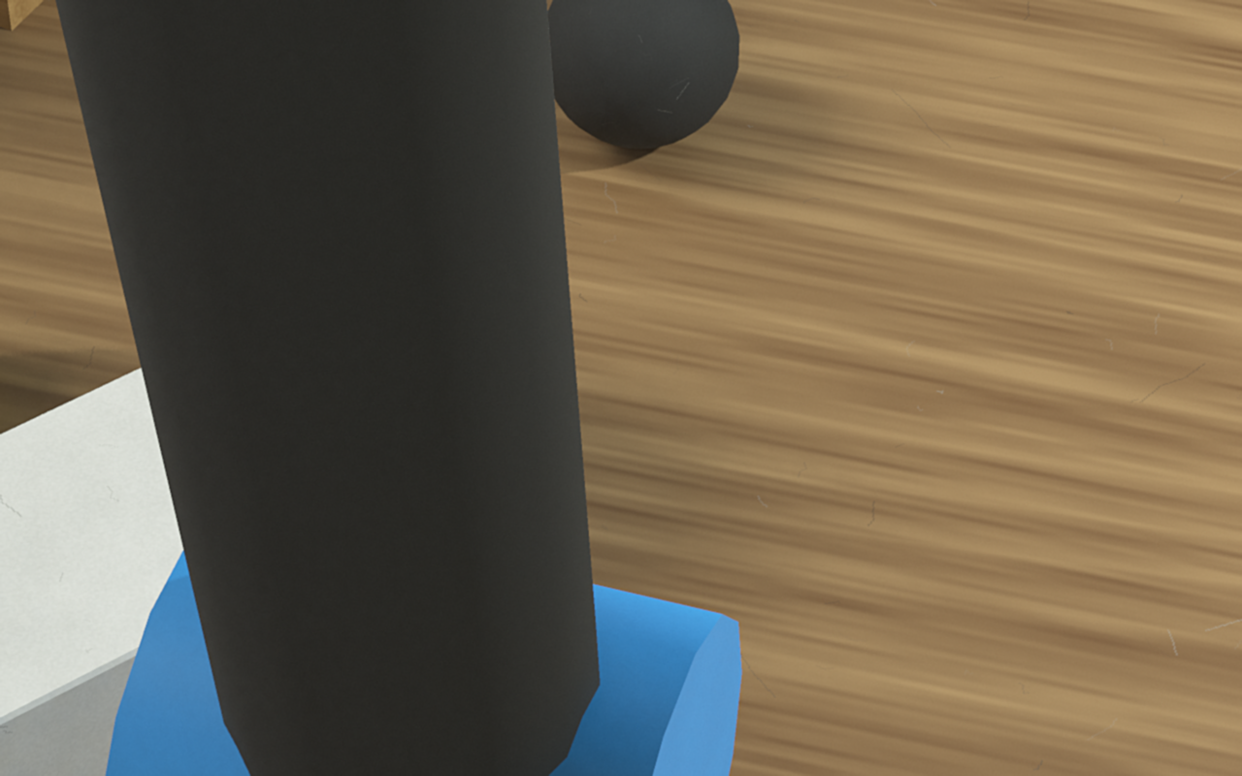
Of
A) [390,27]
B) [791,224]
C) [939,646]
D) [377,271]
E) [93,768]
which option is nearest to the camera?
[390,27]

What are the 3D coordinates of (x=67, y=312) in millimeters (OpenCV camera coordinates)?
(-114, -16, 774)

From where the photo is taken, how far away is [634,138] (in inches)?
31.29

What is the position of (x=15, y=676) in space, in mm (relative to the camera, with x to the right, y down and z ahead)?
(-102, 48, 629)

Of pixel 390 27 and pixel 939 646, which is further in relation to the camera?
pixel 939 646

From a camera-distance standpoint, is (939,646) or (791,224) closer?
(939,646)

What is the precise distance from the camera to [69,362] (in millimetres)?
763

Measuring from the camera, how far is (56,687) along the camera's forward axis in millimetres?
627

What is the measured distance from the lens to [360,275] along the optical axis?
0.386m

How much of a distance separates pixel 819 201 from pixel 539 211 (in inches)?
15.86

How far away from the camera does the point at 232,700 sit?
47.3cm

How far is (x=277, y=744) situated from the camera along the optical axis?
1.538 ft

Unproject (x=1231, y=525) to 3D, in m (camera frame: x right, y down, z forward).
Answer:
(0.120, 0.027, 0.733)

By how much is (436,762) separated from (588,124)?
34.7 cm

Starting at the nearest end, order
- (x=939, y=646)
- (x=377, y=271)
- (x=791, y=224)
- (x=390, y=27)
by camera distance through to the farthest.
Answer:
1. (x=390, y=27)
2. (x=377, y=271)
3. (x=939, y=646)
4. (x=791, y=224)

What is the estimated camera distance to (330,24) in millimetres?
356

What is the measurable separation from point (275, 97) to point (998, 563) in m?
0.383

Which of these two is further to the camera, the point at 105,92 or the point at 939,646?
the point at 939,646

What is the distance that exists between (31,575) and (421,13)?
0.999 feet

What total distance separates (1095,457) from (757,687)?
92 mm

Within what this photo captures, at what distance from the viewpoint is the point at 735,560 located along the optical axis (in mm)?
725

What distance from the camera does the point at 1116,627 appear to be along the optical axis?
714 mm

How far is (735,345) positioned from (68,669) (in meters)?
0.189
